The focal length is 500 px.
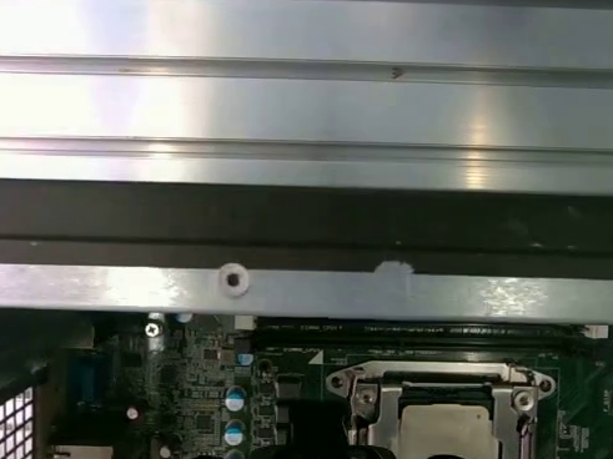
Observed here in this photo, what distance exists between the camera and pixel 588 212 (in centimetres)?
7.2

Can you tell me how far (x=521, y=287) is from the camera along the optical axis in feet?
0.24

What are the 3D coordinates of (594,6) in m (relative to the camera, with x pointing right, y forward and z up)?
(0.145, 0.254, 0.112)

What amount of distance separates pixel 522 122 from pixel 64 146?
232mm

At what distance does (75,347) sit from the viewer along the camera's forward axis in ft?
0.63

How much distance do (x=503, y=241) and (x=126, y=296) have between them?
54 millimetres

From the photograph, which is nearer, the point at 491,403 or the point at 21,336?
the point at 21,336

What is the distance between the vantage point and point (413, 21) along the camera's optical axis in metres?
0.25

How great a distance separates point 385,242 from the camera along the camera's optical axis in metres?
0.07

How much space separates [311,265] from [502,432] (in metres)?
0.19

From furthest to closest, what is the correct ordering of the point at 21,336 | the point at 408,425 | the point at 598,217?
the point at 408,425, the point at 21,336, the point at 598,217

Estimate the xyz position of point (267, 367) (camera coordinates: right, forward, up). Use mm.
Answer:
(-17, 219, -61)

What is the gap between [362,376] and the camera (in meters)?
0.22

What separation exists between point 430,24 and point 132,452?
9.73 inches

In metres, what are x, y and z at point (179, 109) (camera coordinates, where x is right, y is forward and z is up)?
(-0.064, 0.246, 0.060)

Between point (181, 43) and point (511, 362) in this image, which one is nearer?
point (511, 362)

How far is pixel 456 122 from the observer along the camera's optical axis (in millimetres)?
255

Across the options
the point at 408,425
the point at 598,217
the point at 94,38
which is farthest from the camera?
the point at 94,38

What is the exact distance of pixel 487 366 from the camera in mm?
222

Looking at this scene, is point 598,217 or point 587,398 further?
point 587,398

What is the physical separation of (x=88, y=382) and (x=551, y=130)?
0.830 ft

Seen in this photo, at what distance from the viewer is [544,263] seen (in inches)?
2.84
